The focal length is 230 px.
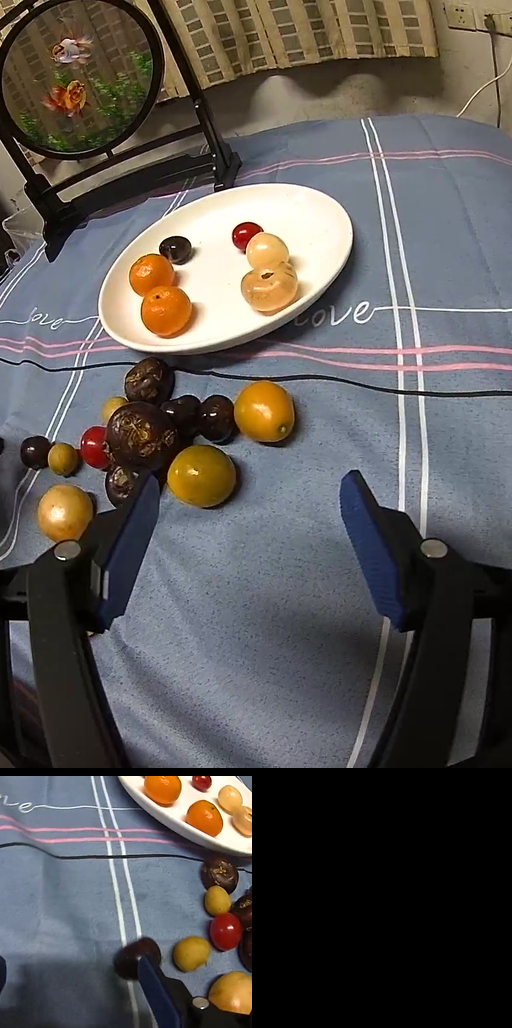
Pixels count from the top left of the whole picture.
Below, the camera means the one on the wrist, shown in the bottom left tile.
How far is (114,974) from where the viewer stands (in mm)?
159

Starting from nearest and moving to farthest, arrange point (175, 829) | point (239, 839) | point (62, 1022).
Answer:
1. point (62, 1022)
2. point (175, 829)
3. point (239, 839)

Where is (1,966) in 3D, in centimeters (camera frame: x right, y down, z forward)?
(-5.8, 3.1, 9.4)

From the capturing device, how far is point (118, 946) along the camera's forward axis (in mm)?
172

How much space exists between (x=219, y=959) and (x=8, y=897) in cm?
18.7

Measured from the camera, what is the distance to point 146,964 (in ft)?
0.371

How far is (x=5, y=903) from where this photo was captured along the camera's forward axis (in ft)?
0.514

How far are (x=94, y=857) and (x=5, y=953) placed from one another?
0.115 metres

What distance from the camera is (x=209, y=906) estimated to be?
0.206 meters

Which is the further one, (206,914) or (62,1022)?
(206,914)

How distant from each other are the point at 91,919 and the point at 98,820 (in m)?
0.114

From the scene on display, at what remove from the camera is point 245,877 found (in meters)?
0.253

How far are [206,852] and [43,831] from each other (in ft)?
0.598

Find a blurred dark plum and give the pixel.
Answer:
[134,957]

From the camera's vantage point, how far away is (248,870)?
26.1 centimetres

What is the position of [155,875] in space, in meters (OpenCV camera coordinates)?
(0.028, -0.025, 0.215)

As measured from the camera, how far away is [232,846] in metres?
0.215

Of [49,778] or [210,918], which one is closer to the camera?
[210,918]
